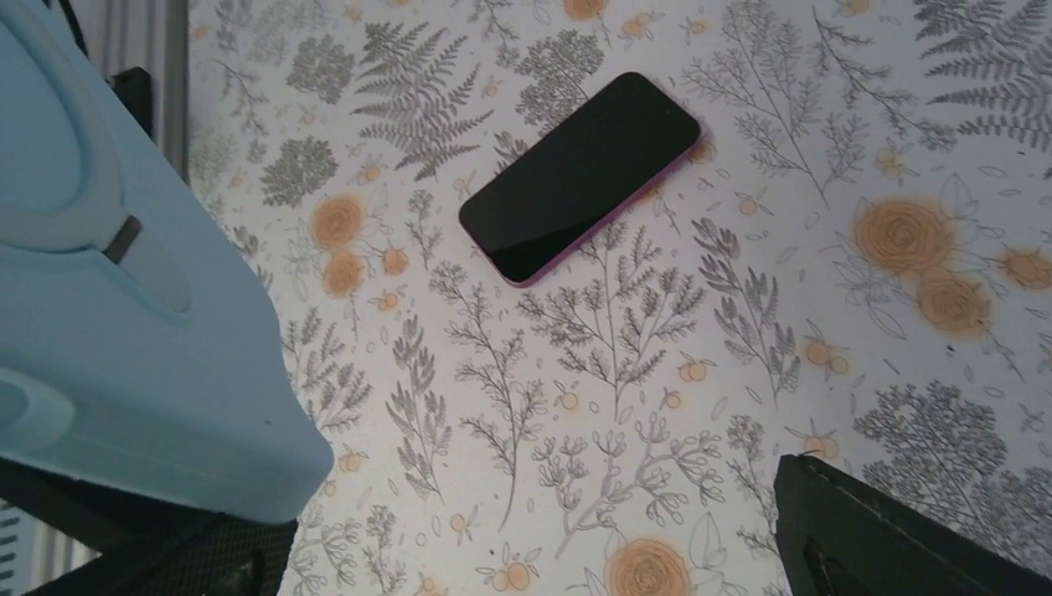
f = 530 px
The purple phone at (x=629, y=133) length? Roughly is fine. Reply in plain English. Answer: 15 centimetres end to end.
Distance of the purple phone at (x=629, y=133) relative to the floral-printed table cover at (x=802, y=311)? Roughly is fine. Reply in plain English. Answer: Best guess: 14 centimetres.
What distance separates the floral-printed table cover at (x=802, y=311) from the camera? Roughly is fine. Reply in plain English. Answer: Looks like 28 centimetres.
